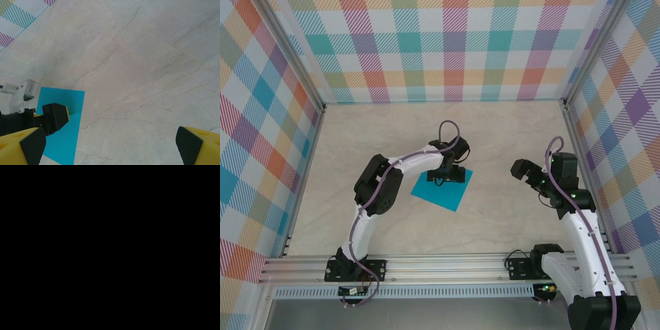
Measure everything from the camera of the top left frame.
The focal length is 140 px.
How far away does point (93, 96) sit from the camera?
1.068ft

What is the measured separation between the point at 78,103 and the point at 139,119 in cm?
16.2

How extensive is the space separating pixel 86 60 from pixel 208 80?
0.888ft

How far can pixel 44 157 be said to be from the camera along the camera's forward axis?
36.7cm

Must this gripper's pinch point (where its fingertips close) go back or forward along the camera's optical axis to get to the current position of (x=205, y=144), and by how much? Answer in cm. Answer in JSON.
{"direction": "back", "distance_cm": 2.7}

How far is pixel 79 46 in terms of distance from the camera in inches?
15.10

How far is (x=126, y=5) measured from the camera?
12.84 inches

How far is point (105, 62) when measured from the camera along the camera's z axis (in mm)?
327

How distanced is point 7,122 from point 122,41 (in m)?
0.285

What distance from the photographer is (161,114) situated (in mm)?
240

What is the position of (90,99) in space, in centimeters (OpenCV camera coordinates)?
(-4.4, 3.9, 32.9)

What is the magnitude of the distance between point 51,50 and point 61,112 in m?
0.244

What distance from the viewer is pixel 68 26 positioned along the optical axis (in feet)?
1.405

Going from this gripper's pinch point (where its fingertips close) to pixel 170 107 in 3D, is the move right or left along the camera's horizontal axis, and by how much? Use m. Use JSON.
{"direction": "right", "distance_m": 0.108}

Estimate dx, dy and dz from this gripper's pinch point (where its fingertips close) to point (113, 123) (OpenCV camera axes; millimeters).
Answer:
(10, 51, 192)

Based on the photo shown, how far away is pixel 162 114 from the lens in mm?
239

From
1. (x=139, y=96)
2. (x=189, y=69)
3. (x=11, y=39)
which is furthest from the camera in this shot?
(x=11, y=39)

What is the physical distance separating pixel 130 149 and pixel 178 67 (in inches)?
7.06

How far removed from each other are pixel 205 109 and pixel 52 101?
37.0cm

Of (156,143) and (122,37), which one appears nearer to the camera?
(156,143)

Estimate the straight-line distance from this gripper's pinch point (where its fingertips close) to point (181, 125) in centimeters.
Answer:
17.9

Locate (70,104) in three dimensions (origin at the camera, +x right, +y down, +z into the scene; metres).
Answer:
(-0.101, 0.059, 0.359)

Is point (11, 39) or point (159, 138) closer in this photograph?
point (159, 138)

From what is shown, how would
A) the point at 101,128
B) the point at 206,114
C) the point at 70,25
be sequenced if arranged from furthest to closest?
the point at 70,25
the point at 101,128
the point at 206,114

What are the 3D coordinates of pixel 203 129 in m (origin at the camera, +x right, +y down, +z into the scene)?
(0.147, 0.071, 0.206)

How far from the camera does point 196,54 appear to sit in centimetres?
23.0

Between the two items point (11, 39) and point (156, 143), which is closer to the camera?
point (156, 143)
